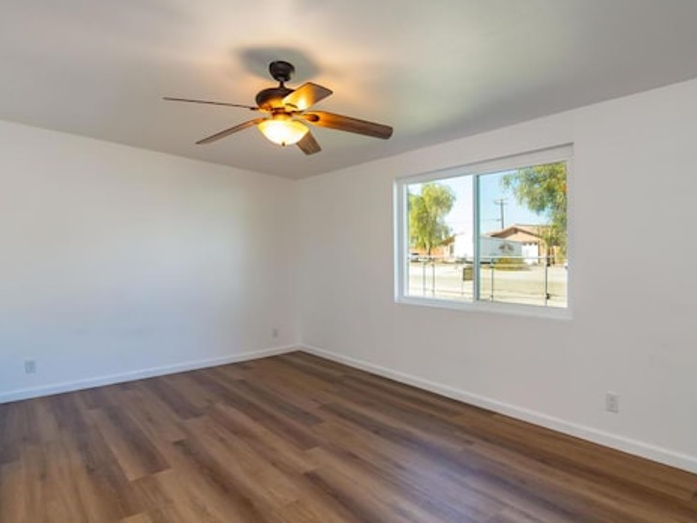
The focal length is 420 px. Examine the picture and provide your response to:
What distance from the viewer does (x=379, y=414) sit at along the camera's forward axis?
346 cm

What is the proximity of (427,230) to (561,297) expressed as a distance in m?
1.56

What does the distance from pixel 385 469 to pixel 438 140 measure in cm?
274

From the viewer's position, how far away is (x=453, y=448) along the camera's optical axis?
2.80 metres

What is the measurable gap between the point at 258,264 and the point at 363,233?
1.55m

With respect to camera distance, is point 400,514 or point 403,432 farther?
point 403,432

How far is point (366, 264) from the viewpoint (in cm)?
479

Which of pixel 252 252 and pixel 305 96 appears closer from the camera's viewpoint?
pixel 305 96

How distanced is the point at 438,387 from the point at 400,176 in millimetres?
2142

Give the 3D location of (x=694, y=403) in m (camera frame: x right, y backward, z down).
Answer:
(2.08, -2.35, 0.85)

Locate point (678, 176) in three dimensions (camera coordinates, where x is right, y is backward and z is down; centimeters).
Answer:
(201, -241, -52)

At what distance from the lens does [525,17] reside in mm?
1878

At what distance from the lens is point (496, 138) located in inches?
134

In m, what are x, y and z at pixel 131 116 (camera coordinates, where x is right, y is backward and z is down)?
(-1.74, -3.58, -1.17)

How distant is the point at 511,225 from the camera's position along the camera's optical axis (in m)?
3.45

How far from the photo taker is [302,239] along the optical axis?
229 inches

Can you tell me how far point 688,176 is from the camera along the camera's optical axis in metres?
2.37

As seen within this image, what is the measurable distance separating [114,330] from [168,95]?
262 cm

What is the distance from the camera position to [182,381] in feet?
14.9

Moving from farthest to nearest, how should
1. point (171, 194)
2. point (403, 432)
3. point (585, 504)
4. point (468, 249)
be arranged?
point (171, 194) → point (468, 249) → point (403, 432) → point (585, 504)

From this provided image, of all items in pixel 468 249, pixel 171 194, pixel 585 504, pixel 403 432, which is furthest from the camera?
pixel 171 194

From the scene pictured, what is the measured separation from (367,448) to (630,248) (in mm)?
2207

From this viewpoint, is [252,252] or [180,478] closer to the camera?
[180,478]
